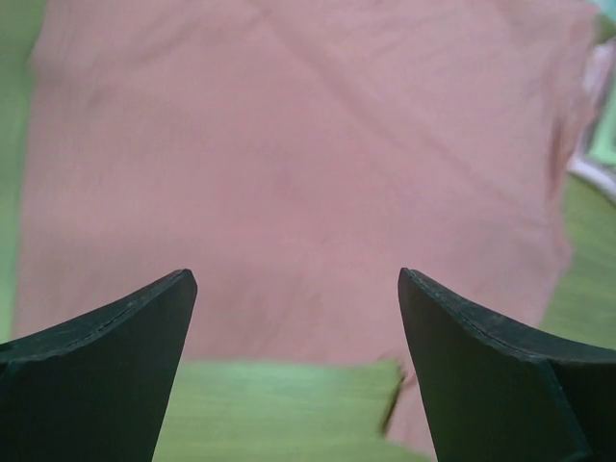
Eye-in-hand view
Q: what depth is the spot at (407, 147) at
Answer in centimetres. No need to be exact.
A: About 40 cm.
Q: Depth reading at the spot at (322, 105), in centimetres? No need to be exact.
A: About 35 cm.
Q: So how far away from us is the spot at (85, 340) in this picture, in centimetres? No need to be exact.
A: About 8 cm.
Q: How far apart, point to point, are the spot at (407, 147) and the spot at (204, 19), in centimetres? No need to be exact.
A: About 23 cm.
Q: How much distance separates the camera from the spot at (552, 41), in centimetres? No need to be exact.
A: About 47 cm.
Q: Checking: how far is the spot at (204, 19) from my camera right now, in centimetres? No need to be exact.
A: About 31 cm.
Q: From where the camera stands, is the spot at (293, 409) or the spot at (32, 200) closer?
A: The spot at (32, 200).
Q: Straight-line distance, the spot at (322, 105) to the spot at (32, 200), in centimetres? No need to be exact.
A: About 25 cm.
